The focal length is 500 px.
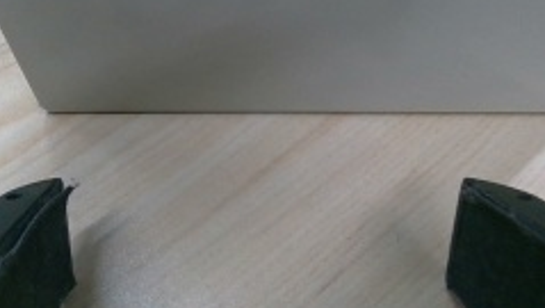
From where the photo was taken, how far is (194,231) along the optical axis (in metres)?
0.114

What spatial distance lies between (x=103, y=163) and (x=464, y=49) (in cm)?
8.9

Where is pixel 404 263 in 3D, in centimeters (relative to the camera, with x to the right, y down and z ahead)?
(3.0, 2.5, 11.6)

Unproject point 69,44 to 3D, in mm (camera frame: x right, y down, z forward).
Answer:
(-46, -25, 107)

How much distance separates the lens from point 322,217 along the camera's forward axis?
0.119 meters

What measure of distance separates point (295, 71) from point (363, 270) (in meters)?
0.049

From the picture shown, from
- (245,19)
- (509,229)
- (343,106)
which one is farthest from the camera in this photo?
(343,106)

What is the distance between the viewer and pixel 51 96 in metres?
0.120

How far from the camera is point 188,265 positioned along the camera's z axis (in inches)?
4.30

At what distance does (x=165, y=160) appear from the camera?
122 mm

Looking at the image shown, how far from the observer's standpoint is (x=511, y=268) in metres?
0.082

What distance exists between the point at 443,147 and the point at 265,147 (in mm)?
46

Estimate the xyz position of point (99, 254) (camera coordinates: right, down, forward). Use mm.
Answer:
(-39, 23, 108)

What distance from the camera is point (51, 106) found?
123 millimetres

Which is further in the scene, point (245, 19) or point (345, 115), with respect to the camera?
point (345, 115)

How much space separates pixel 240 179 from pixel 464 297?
0.180ft

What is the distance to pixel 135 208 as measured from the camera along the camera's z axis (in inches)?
4.52

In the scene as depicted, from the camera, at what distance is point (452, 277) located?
0.111 m

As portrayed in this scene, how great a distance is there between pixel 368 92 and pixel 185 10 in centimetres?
5.1

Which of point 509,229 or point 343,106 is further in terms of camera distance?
point 343,106

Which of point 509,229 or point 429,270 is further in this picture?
point 429,270

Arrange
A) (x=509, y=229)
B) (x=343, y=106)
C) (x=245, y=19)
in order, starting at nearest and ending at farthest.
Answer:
(x=509, y=229), (x=245, y=19), (x=343, y=106)

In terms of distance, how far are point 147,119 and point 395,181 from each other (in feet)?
0.213
